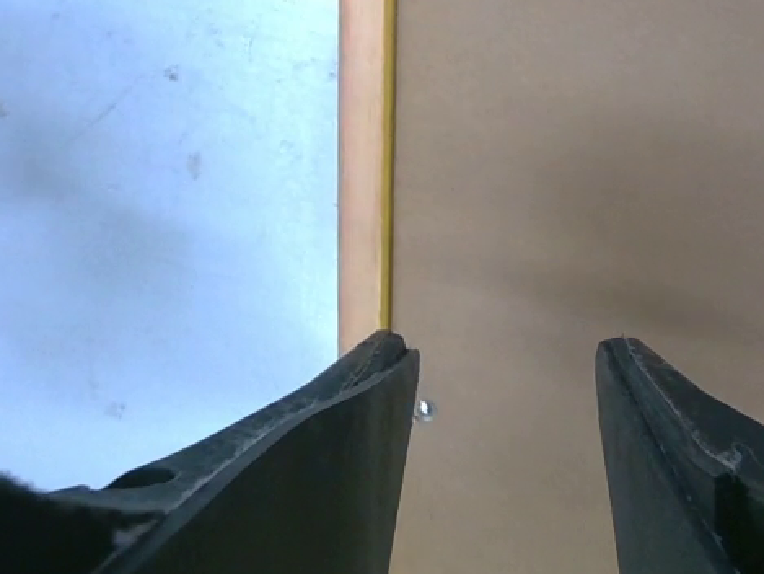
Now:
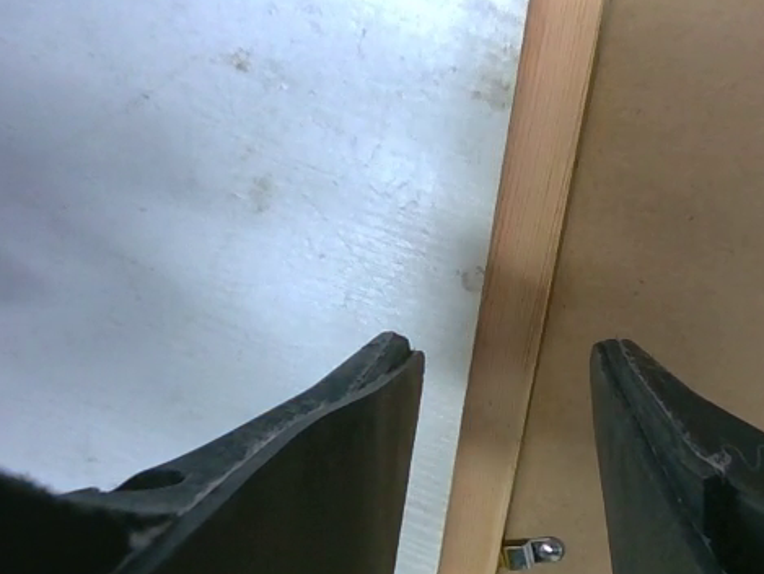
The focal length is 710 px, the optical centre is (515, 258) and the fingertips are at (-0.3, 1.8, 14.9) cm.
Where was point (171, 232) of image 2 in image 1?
[136, 201]
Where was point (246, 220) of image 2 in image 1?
[186, 186]
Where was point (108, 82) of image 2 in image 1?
[86, 100]
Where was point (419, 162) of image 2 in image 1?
[298, 127]
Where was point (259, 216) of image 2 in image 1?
[195, 181]
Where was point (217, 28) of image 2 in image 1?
[155, 53]
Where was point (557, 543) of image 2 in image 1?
[430, 405]
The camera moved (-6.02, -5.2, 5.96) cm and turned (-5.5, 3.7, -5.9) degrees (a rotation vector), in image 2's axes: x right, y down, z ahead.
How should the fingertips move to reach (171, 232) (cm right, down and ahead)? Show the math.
Same point in image 1: (136, 201)
Lens distortion: small
With the camera's turn undone = (136, 201) rotated by (5.5, -3.7, 5.9) degrees = (80, 85)
Disparity in y = 85 - 232 = -147 px
Pixels from centre = 85 - 258 = -173 px
Depth = (focal length * move down - pixels from centre * move ahead) / disparity = (710 * (-5.2) - (-173) * 5.96) / (-147) = (-3692 - (-1031.08)) / (-147) = -2660.92 / (-147) = 18.1 cm
Right of the camera = (x - centre x) * depth / focal length = (171 - 515) * 18.1 / 710 = -8.8 cm
Down from the camera = (y - centre y) * depth / focal length = (232 - 258) * 18.1 / 710 = -0.7 cm
From the fingertips = (right, down, depth) - fingertips = (-8.8, -0.7, 18.1) - (-0.3, 1.8, 14.9) = (-8.5, -2.5, 3.2) cm
If I closed now, would that point be between the fingertips? no
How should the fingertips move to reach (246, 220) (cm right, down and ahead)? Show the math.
Same point in image 1: (186, 186)
Lens distortion: small
With the camera's turn undone = (186, 186) rotated by (5.5, -3.7, 5.9) degrees = (136, 75)
Disparity in y = 75 - 220 = -145 px
Pixels from centre = 75 - 258 = -183 px
Depth = (focal length * move down - pixels from centre * move ahead) / disparity = (710 * (-5.2) - (-183) * 5.96) / (-145) = (-3692 - (-1090.68)) / (-145) = -2601.32 / (-145) = 17.9 cm
Right of the camera = (x - centre x) * depth / focal length = (246 - 515) * 17.9 / 710 = -6.8 cm
Down from the camera = (y - centre y) * depth / focal length = (220 - 258) * 17.9 / 710 = -1.0 cm
From the fingertips = (right, down, depth) - fingertips = (-6.8, -1.0, 17.9) - (-0.3, 1.8, 14.9) = (-6.5, -2.8, 3.0) cm
If I closed now, would that point be between the fingertips? no
